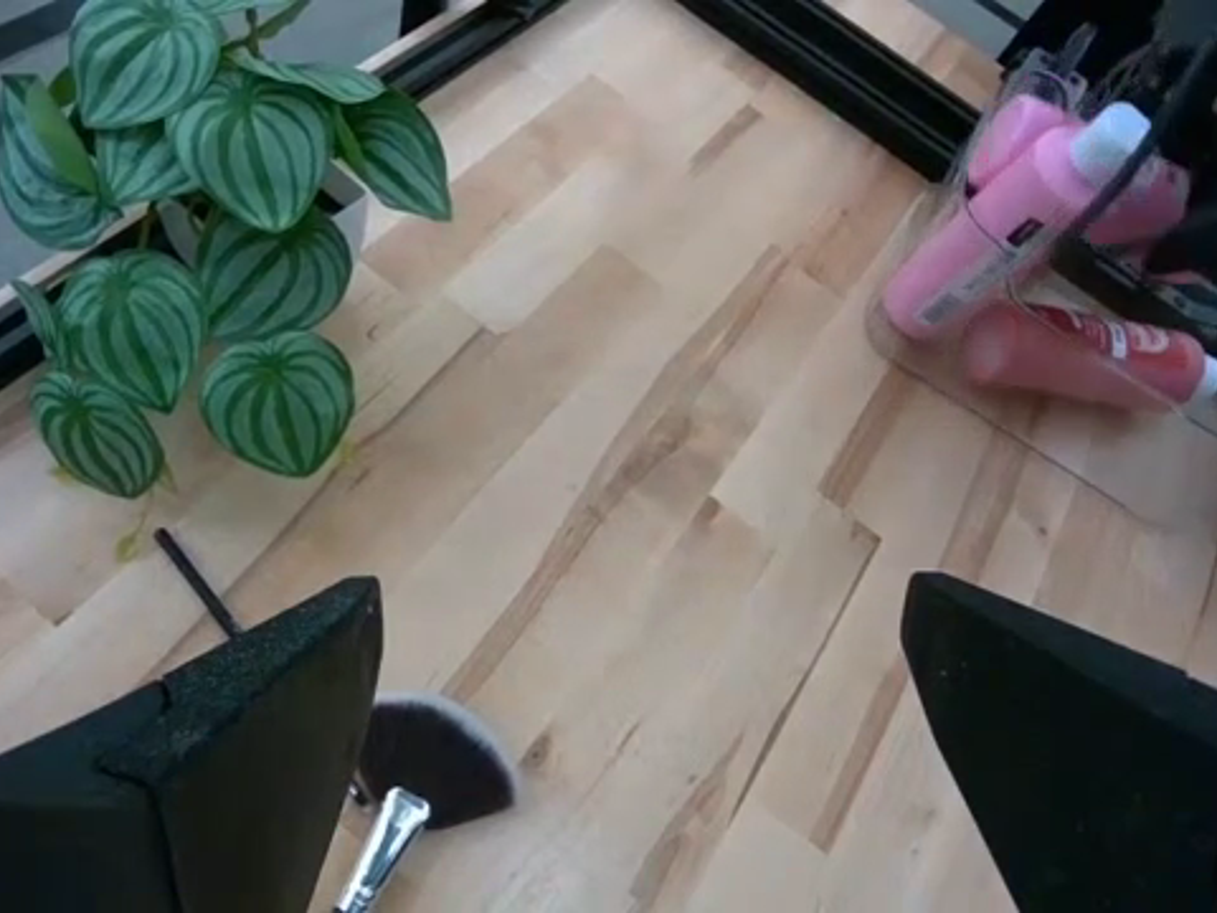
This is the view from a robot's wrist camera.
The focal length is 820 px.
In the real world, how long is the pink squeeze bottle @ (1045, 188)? 15.9 centimeters
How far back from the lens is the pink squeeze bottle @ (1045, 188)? 38.0 centimeters
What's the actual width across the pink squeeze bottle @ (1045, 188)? 3.6 centimeters
